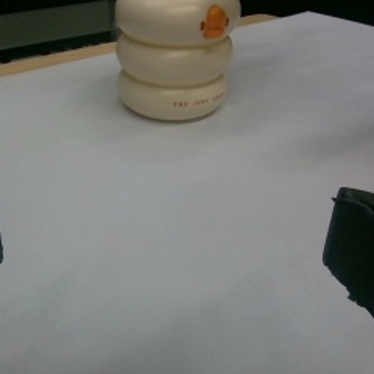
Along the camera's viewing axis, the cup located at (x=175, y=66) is 10.6 in out.
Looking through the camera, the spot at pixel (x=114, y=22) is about 68.7 in away.
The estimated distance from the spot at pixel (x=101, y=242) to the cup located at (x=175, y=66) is 6.1 in.
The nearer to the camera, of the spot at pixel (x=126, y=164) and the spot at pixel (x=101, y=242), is the spot at pixel (x=101, y=242).
